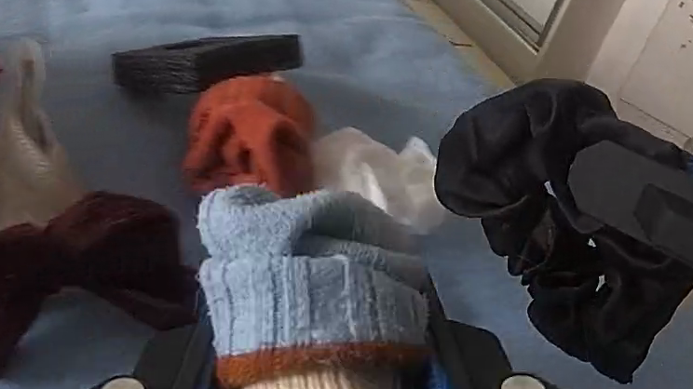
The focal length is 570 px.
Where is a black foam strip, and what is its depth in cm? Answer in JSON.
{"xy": [206, 61], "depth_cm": 22.1}
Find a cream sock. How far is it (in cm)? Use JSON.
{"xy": [31, 144], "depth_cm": 17.5}
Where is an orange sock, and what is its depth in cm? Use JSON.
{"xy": [251, 126], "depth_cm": 18.2}
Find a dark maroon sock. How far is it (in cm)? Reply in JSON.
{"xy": [31, 273], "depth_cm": 14.5}
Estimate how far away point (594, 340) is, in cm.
13.1
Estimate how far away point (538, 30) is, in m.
1.510
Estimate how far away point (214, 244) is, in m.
0.091
